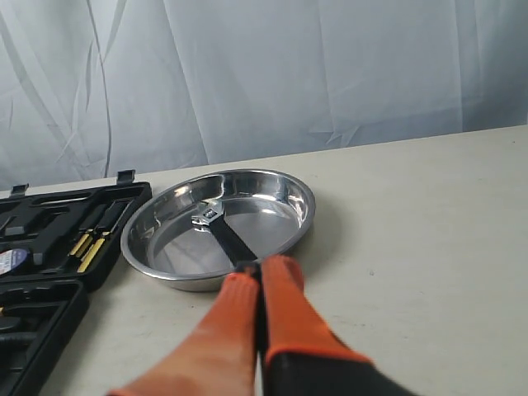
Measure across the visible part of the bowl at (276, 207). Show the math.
True span ≈ 22.1 cm
Opposite edges: (136, 269), (300, 180)
Span in pixels = sqrt((300 - 136)^2 + (269 - 180)^2) = 187 px
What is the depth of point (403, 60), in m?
0.662
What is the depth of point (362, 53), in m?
0.666
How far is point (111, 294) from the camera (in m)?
0.453
